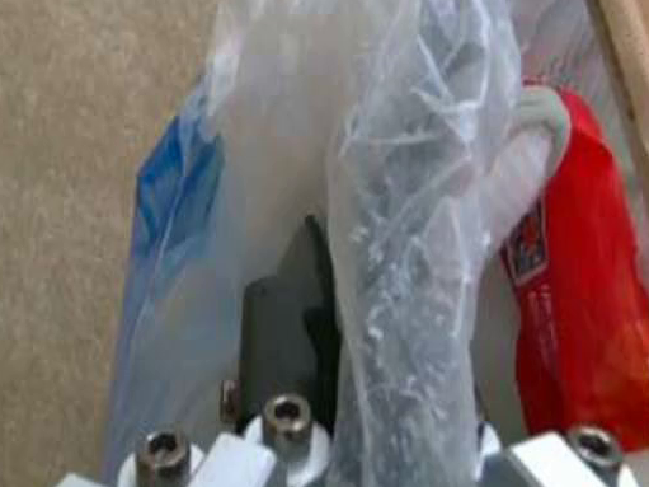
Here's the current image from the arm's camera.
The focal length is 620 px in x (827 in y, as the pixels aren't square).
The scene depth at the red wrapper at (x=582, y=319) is 166 millimetres.
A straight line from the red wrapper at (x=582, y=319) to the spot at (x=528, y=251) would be 19 millimetres long.
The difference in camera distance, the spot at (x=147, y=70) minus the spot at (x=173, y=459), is 488 millimetres.
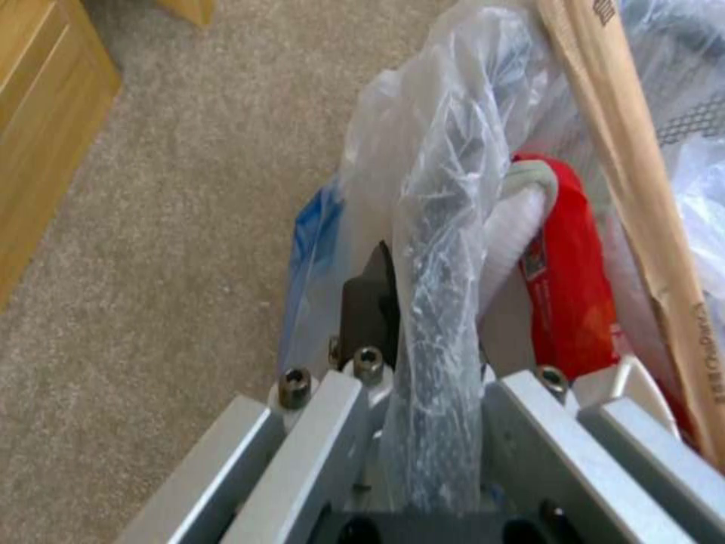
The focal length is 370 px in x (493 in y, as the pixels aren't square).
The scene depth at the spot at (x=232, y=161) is 363 millimetres.
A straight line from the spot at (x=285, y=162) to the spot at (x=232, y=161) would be 51 millimetres long.
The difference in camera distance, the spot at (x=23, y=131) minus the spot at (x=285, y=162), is -103 millimetres.
